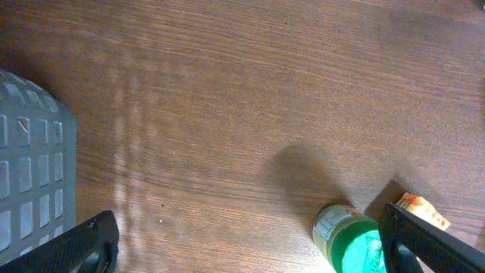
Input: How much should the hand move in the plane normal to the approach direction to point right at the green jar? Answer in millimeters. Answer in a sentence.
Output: Move 100mm right and 114mm down to align with the green jar.
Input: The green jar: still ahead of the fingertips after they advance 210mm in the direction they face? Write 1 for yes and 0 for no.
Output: 0
